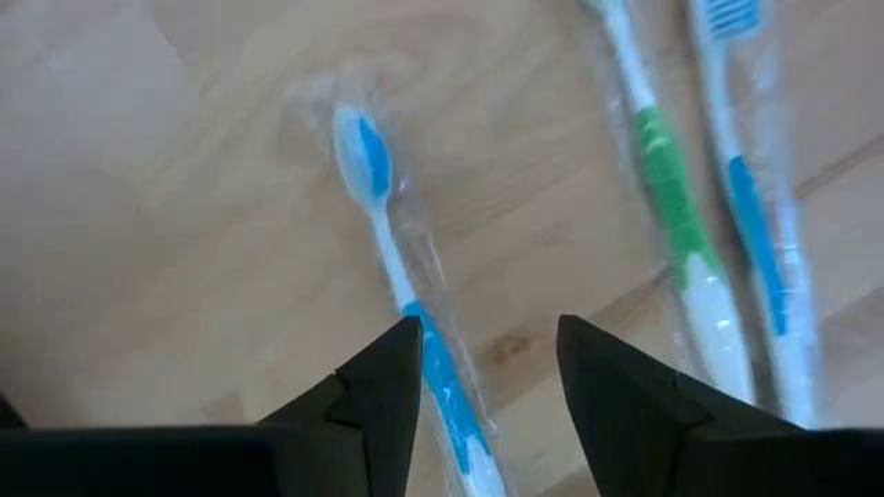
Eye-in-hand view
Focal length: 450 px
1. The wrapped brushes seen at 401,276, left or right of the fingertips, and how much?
25 millimeters to the left
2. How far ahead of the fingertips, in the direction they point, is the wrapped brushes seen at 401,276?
43 millimeters
